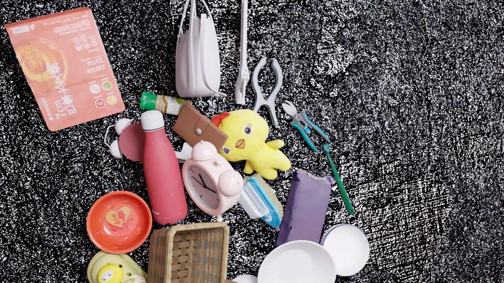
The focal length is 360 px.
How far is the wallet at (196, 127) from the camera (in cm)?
78.7
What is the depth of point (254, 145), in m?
0.76
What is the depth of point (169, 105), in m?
0.78
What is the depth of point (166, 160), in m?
0.71
